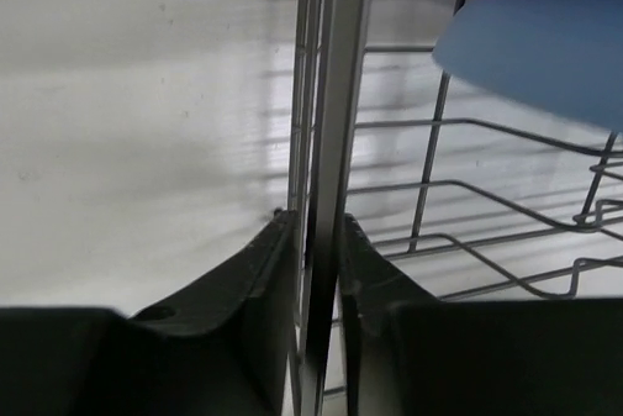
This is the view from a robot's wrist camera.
Input: Is the blue plate located at column 606, row 45 leftwards compared to the claw?
Output: No.
